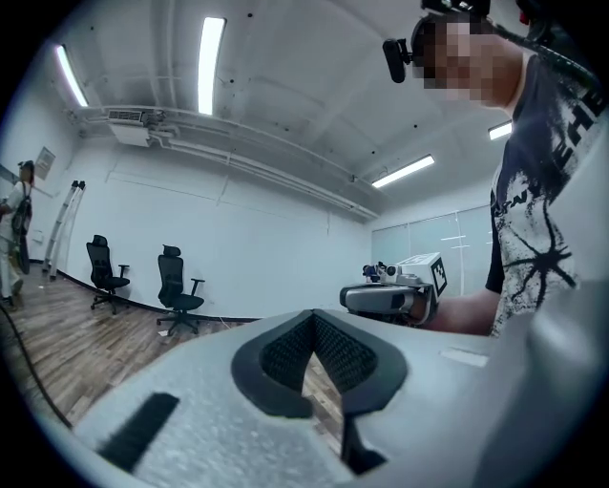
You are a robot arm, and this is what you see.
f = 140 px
Of the spot at pixel (307, 232) and the spot at pixel (259, 233), nearest the camera position is the spot at pixel (259, 233).
The spot at pixel (362, 302) has a depth from the camera of 0.5 feet.
The straight-line distance between the spot at pixel (362, 302) and the spot at pixel (181, 189) is 10.5 feet.
The spot at pixel (181, 189) is at a depth of 6.9 feet.
From the viewpoint of this photo, the spot at pixel (312, 132) is 7.8 feet away.
The spot at pixel (408, 279) appears at a camera distance of 0.6 feet.
